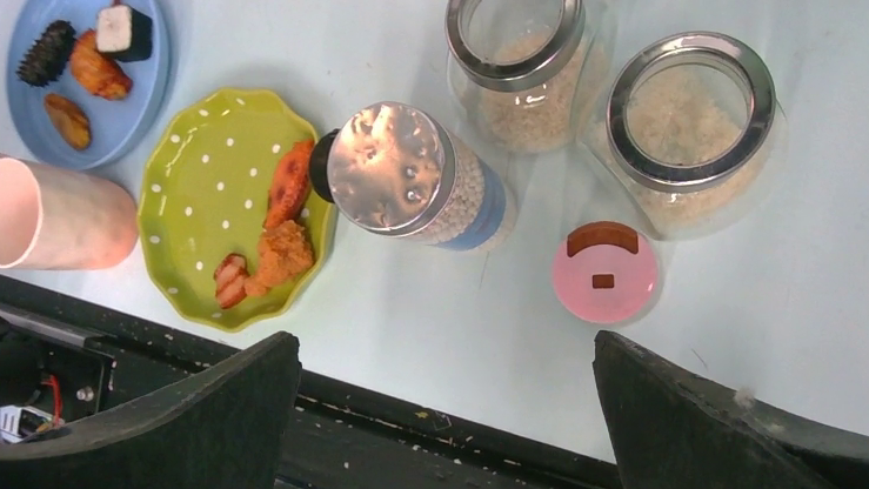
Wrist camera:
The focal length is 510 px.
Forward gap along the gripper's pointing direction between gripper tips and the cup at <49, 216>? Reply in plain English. I'd say 202 mm.
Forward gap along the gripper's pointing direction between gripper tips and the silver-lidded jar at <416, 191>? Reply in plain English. I'd say 85 mm.
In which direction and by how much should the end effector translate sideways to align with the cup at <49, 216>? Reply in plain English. Estimate: 306 mm to the left.
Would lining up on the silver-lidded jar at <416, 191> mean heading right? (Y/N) N
